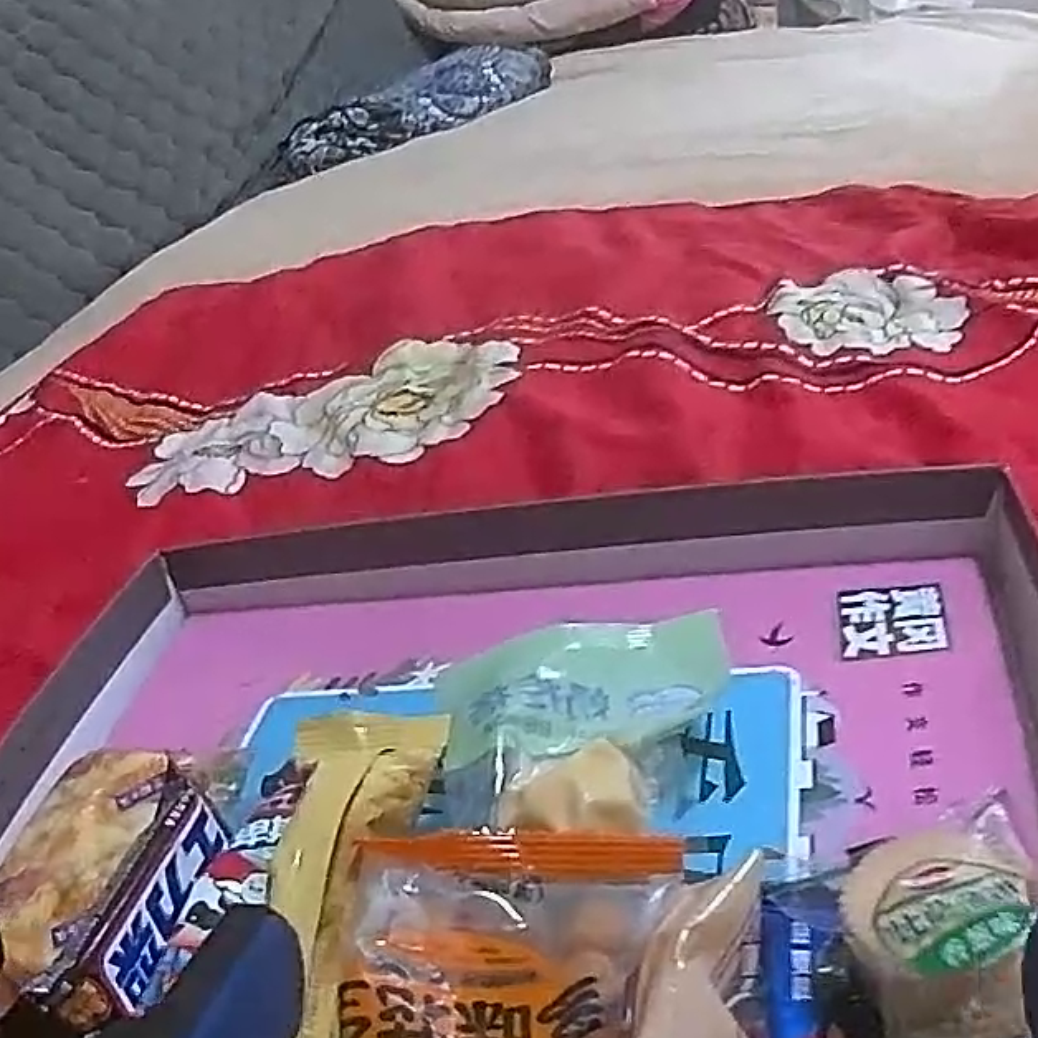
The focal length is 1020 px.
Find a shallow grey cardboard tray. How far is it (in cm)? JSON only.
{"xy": [878, 518], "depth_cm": 30.7}
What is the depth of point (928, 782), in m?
0.239
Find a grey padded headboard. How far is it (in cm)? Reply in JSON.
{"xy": [124, 10], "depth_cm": 89.3}
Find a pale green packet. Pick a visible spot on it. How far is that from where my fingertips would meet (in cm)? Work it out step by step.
Where the fingertips would meet: at (678, 913), depth ≈ 12.9 cm
Pale green packet: at (557, 690), depth ≈ 24.1 cm
Forward = object depth − fingertip depth = 24.1 − 12.9 = 11.2 cm
Right of the fingertips ≈ -2.8 cm
Down from the fingertips ≈ -2.3 cm
Distance = √(forward² + right² + down²) = √(11.2² + (-2.8)² + (-2.3)²) = 11.8 cm
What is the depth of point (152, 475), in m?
0.457
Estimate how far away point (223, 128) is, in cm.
106.9
